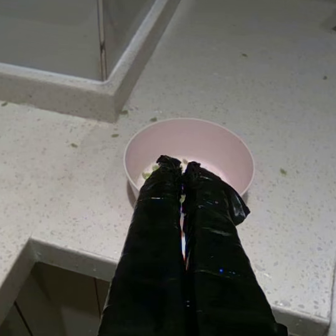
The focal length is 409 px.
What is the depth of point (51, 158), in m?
0.432
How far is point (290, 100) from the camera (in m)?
0.512
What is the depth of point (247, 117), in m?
0.488
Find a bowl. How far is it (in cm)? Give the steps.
Location: (190, 148)
Edge pixels: (122, 158), (252, 156)
Size in pixels = √((252 - 122)² + (158 - 156)²) = 130 px
Real size ≈ 12.3 cm
Depth = focal length × real size / size in pixels = 409 × 12.3 / 130 = 38.7 cm
